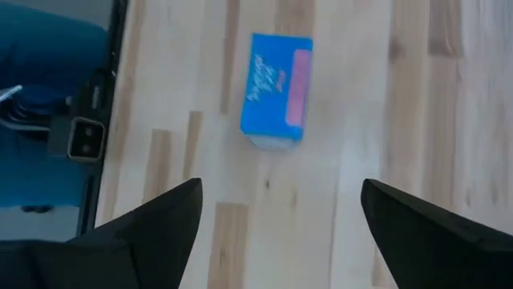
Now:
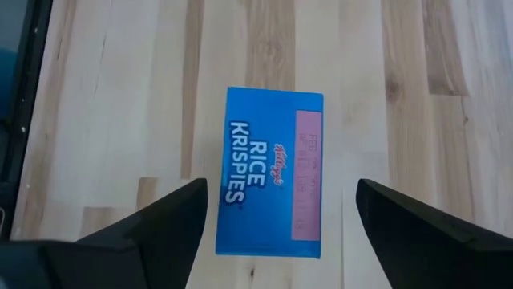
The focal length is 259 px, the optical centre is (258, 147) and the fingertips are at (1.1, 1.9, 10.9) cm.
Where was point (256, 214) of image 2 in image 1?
[267, 112]
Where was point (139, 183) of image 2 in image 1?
[189, 115]
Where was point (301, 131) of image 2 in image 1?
[297, 62]
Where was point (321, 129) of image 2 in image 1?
[310, 62]
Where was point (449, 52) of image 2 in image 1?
[451, 19]
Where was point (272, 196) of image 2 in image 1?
[276, 98]
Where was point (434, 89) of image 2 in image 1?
[432, 51]
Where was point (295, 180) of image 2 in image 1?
[290, 90]
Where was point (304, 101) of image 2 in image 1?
[301, 43]
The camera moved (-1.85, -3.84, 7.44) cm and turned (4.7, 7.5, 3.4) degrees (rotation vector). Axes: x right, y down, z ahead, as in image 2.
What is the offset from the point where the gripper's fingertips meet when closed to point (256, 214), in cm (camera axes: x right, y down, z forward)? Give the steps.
Same point in image 1: (267, 112)
Lens distortion: small
Without the rotation = (267, 112) rotated by (-4.7, -7.5, -3.4) degrees = (232, 134)
Shift in y = 134 - 214 = -80 px
Pixels from centre = 134 - 147 = -13 px
Depth = (focal length × move down - pixels from centre × move ahead) / shift = (259 × (-3.84) - (-13) × 7.44) / (-80) = (-994.56 - (-96.72)) / (-80) = -897.84 / (-80) = 11.2 cm
Right of the camera = (x - centre x) × depth / focal length = (256 - 258) × 11.2 / 259 = -0.1 cm
Down from the camera = (y - centre y) × depth / focal length = (214 - 147) × 11.2 / 259 = 2.9 cm
Offset = (right, down, depth) - fingertips = (-0.1, 2.9, 11.2) - (1.1, 1.9, 10.9) = (-1.2, 1.0, 0.3) cm
Would the fingertips close on that exact spot? maybe
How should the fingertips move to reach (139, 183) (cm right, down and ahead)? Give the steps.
Same point in image 1: (189, 115)
Lens distortion: small
Without the rotation = (189, 115) rotated by (-4.7, -7.5, -3.4) degrees = (150, 141)
Shift in y = 141 - 183 = -42 px
Pixels from centre = 141 - 147 = -6 px
Depth = (focal length × move down - pixels from centre × move ahead) / shift = (259 × (-3.84) - (-6) × 7.44) / (-42) = (-994.56 - (-44.64)) / (-42) = -949.92 / (-42) = 22.6 cm
Right of the camera = (x - centre x) × depth / focal length = (139 - 258) × 22.6 / 259 = -10.4 cm
Down from the camera = (y - centre y) × depth / focal length = (183 - 147) × 22.6 / 259 = 3.1 cm
Offset = (right, down, depth) - fingertips = (-10.4, 3.1, 22.6) - (1.1, 1.9, 10.9) = (-11.5, 1.2, 11.7) cm
Would the fingertips close on that exact spot? no
